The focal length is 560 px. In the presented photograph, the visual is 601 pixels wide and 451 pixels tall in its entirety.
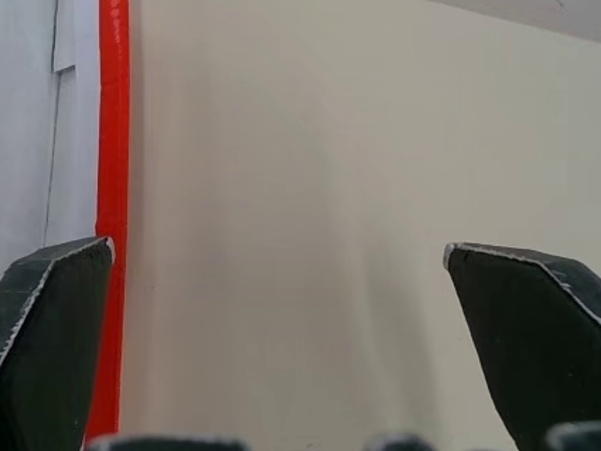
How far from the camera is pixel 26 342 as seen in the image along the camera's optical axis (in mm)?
60

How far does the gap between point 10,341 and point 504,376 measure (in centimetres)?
7.2

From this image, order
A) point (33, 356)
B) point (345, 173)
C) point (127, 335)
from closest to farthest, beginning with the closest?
point (33, 356), point (127, 335), point (345, 173)

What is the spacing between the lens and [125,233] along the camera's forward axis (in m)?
0.13

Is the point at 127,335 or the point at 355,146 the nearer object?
the point at 127,335

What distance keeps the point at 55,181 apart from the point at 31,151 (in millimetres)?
10

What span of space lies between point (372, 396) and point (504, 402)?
2.18 inches

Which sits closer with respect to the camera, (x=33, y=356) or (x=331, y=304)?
(x=33, y=356)

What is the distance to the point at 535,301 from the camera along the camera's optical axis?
0.262 ft

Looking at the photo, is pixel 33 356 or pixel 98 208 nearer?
pixel 33 356

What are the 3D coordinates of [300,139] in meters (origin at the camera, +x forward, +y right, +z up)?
(0.176, 0.000, 0.027)

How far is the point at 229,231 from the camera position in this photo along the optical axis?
15.0 centimetres

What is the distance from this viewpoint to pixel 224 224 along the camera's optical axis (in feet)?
0.49

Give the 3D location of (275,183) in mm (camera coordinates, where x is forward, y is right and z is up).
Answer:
(164, -8, 12)

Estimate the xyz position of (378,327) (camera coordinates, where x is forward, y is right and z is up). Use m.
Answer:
(0.153, 0.021, -0.027)

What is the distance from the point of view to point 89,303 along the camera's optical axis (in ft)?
0.27

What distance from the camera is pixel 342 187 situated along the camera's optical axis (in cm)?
17.4

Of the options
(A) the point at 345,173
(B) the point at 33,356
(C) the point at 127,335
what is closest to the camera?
(B) the point at 33,356

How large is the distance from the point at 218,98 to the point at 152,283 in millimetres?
66

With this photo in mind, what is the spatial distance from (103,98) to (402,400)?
107 millimetres

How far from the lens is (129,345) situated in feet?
0.41

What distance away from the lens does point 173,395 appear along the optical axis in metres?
0.12
